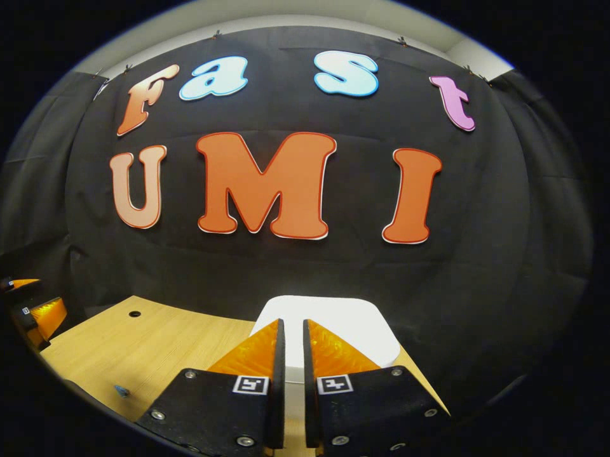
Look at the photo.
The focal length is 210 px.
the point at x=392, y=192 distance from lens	20.5 in
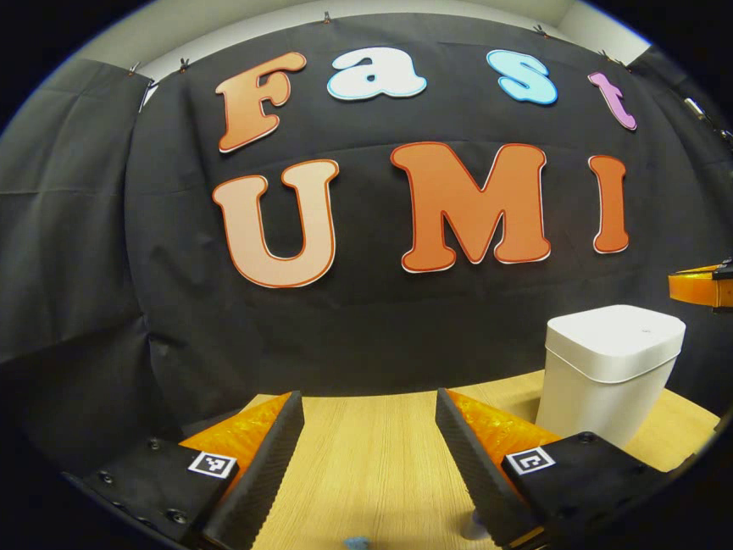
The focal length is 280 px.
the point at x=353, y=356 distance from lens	23.9 in
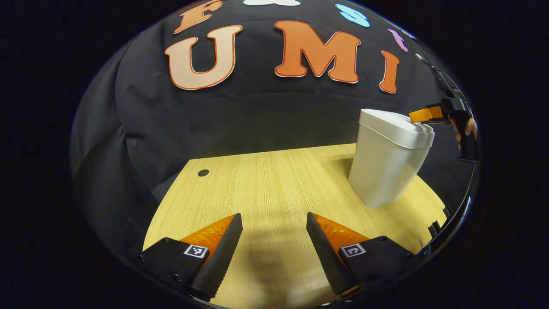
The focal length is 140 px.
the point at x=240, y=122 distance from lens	20.1 in
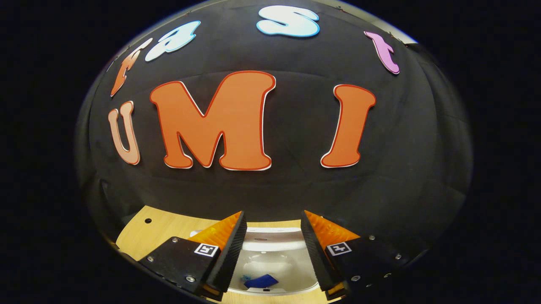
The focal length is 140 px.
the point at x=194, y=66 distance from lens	8.7 in
